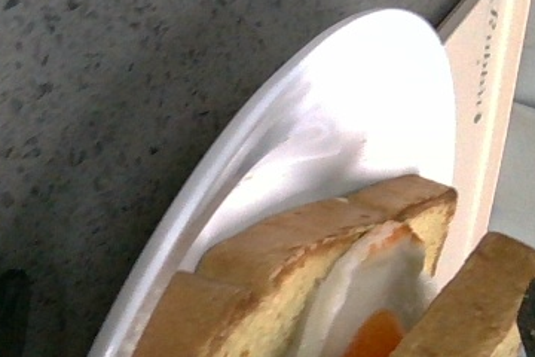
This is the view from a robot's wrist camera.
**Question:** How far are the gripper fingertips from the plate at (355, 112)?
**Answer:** About 8.0 centimeters.

